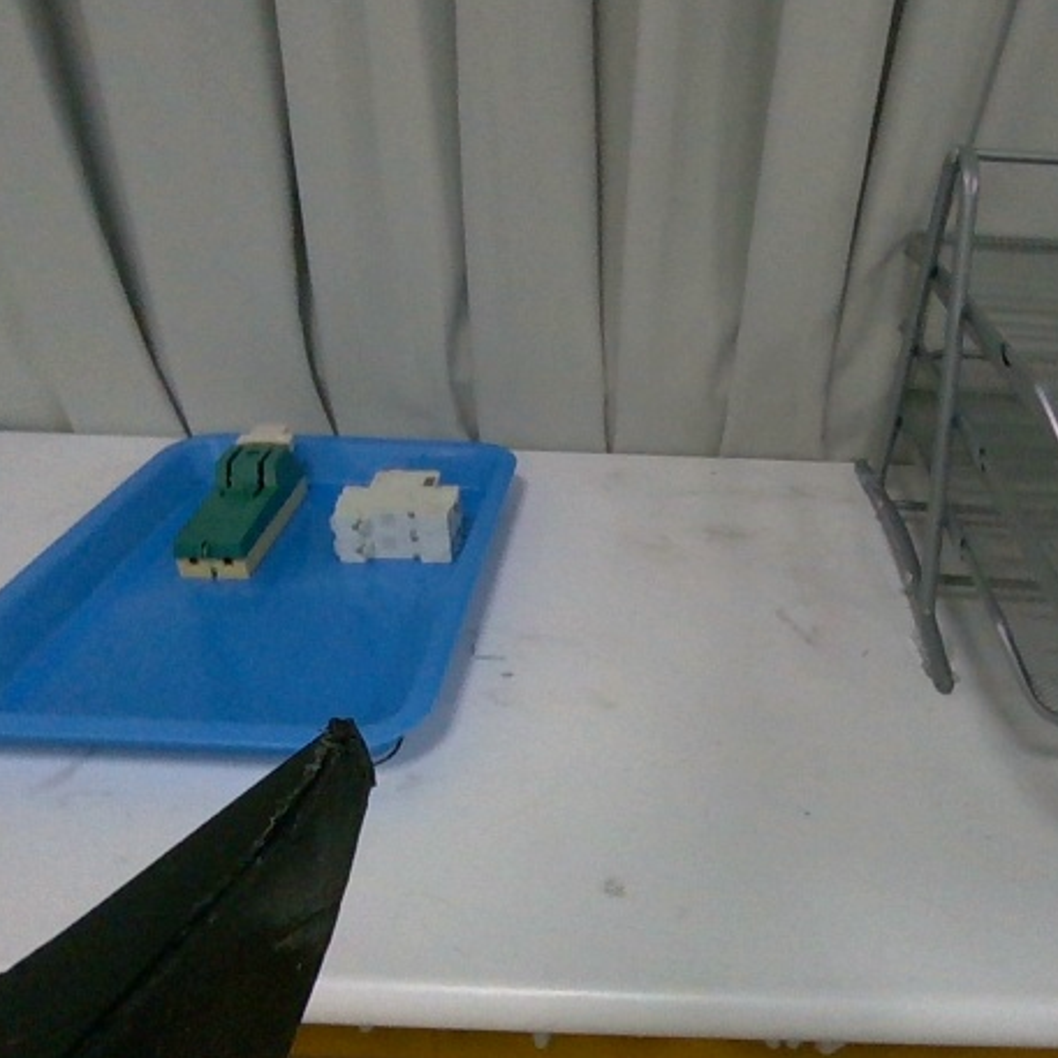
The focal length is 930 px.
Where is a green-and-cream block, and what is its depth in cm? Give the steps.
Location: (241, 505)
Edge pixels: (209, 491), (282, 531)
Span in pixels = √((282 − 209)² + (531 − 491)²) = 83 px
Physical span ≈ 5.4 cm
Depth = focal length × physical span / span in pixels = 930 × 5.4 / 83 = 60.5 cm
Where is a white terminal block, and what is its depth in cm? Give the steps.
Location: (397, 522)
Edge pixels: (334, 514), (461, 517)
Span in pixels = √((461 − 334)² + (517 − 514)²) = 127 px
Physical span ≈ 8.1 cm
Depth = focal length × physical span / span in pixels = 930 × 8.1 / 127 = 59.3 cm
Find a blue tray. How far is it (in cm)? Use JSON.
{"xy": [116, 644], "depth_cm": 52.8}
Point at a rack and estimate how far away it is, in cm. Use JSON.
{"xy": [941, 436], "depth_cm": 52.5}
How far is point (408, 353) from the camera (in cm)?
70.6
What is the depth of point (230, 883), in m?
0.073
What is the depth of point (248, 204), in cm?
64.0
